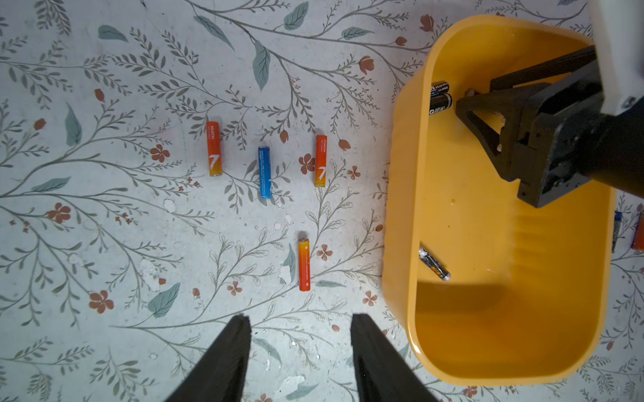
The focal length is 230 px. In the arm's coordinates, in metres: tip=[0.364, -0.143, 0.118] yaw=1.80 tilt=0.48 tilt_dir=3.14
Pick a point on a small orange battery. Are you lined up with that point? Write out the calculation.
Small orange battery: at (303, 246)
Going straight down, the gripper lands at: (292, 256)
Gap right in the picture ≈ 0.009 m
Gap up in the picture ≈ 0.010 m
Picture right, in the arm's axes = (cos(yaw), sin(yaw)) = (cos(1.80), sin(1.80)) = (-0.227, 0.974)
Picture up, in the arm's axes = (-sin(yaw), cos(yaw)) = (-0.974, -0.227)
Move = gap right × picture right + gap up × picture up = 0.009 × (-0.227, 0.974) + 0.010 × (-0.974, -0.227) = (-0.012, 0.006) m
Goal = tip + move = (0.364, -0.143) + (-0.012, 0.006) = (0.352, -0.137) m
Distance to move = √((-0.012)² + 0.006²) = 0.013 m
Lined up (within 0.02 m)? 0.013 < 0.02, so yes
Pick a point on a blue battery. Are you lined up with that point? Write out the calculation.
Blue battery: at (265, 151)
Going straight down, the gripper lands at: (292, 256)
Gap right in the picture ≈ -0.024 m
Gap up in the picture ≈ 0.089 m
Picture right, in the arm's axes = (cos(yaw), sin(yaw)) = (cos(1.80), sin(1.80)) = (-0.227, 0.974)
Picture up, in the arm's axes = (-sin(yaw), cos(yaw)) = (-0.974, -0.227)
Move = gap right × picture right + gap up × picture up = -0.024 × (-0.227, 0.974) + 0.089 × (-0.974, -0.227) = (-0.081, -0.044) m
Goal = tip + move = (0.364, -0.143) + (-0.081, -0.044) = (0.283, -0.187) m
Distance to move = √((-0.081)² + (-0.044)²) = 0.092 m
Lined up (within 0.02 m)? 0.092 ≥ 0.02, so no
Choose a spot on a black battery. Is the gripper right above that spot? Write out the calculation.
Black battery: at (441, 101)
Going straight down, the gripper lands at: (292, 256)
Gap right in the picture ≈ 0.139 m
Gap up in the picture ≈ 0.136 m
Picture right, in the arm's axes = (cos(yaw), sin(yaw)) = (cos(1.80), sin(1.80)) = (-0.227, 0.974)
Picture up, in the arm's axes = (-sin(yaw), cos(yaw)) = (-0.974, -0.227)
Move = gap right × picture right + gap up × picture up = 0.139 × (-0.227, 0.974) + 0.136 × (-0.974, -0.227) = (-0.164, 0.105) m
Goal = tip + move = (0.364, -0.143) + (-0.164, 0.105) = (0.200, -0.038) m
Distance to move = √((-0.164)² + 0.105²) = 0.195 m
Lined up (within 0.02 m)? 0.195 ≥ 0.02, so no
